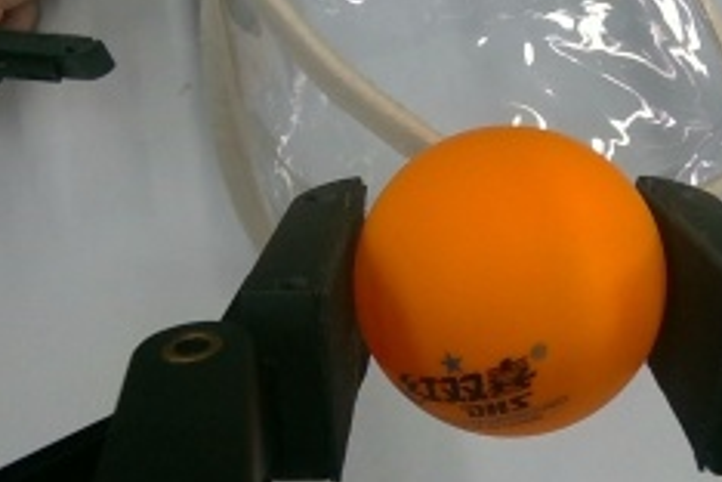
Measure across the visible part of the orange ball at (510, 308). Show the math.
Real size ≈ 4.2 cm
Edge pixels: (510, 128), (510, 434)
Size in the image = 434 - 128 = 306 px
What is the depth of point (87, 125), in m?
0.342
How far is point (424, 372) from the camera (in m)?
0.088
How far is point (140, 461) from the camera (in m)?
0.059
